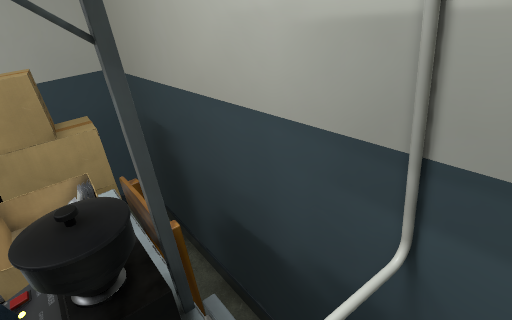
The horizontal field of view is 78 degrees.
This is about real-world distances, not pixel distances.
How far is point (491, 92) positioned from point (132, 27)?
1.52m

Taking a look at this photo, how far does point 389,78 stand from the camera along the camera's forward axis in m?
0.54

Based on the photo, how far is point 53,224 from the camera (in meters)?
0.51

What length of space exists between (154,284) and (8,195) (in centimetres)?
98.8

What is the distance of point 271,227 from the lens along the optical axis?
108.6 cm

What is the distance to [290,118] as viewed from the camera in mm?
792

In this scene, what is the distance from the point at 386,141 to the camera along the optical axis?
23.13 inches

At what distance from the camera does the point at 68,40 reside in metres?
2.04

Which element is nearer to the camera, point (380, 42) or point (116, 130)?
point (380, 42)

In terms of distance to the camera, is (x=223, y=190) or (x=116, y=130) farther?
(x=116, y=130)

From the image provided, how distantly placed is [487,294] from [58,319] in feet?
2.33

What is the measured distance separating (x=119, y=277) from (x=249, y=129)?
1.833 feet

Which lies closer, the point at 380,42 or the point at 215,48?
the point at 380,42

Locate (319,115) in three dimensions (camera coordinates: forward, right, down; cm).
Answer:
(70.5, 14.2, -9.9)

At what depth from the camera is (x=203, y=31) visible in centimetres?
98.6

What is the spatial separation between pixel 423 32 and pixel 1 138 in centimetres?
134.7

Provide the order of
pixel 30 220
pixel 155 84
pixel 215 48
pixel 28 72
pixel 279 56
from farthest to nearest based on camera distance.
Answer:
pixel 155 84 > pixel 28 72 > pixel 30 220 > pixel 215 48 > pixel 279 56

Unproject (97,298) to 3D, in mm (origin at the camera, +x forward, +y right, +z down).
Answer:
(522, -262, 229)

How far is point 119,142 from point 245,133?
1.74 meters

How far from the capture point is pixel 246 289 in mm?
1525

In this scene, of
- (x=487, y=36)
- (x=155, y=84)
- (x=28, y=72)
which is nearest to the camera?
(x=487, y=36)

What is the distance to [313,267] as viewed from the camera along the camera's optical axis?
95.7 cm

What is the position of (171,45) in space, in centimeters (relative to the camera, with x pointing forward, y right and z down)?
(122.0, -32.7, -44.3)
